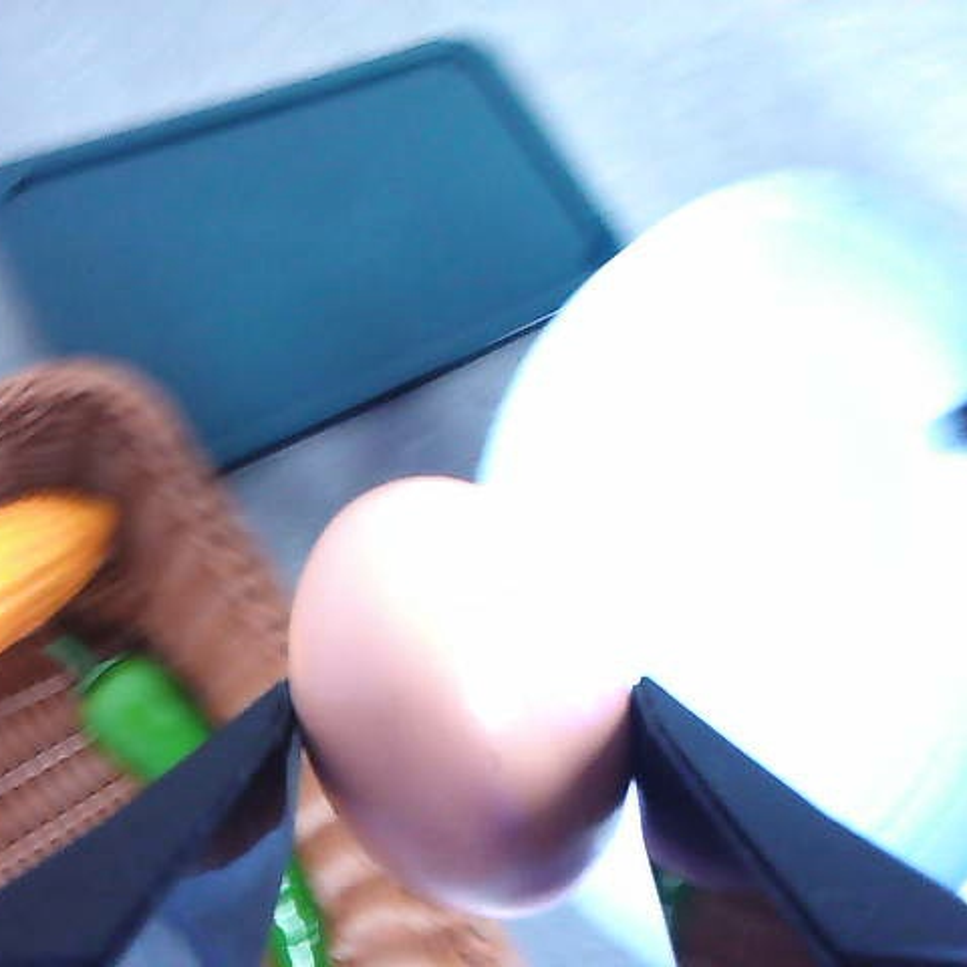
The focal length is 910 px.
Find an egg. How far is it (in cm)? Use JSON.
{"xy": [464, 710], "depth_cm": 9.5}
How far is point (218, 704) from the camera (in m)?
0.316
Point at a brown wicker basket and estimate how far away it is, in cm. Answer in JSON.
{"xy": [7, 784], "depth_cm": 30.4}
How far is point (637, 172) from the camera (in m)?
0.507
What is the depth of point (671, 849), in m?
0.105
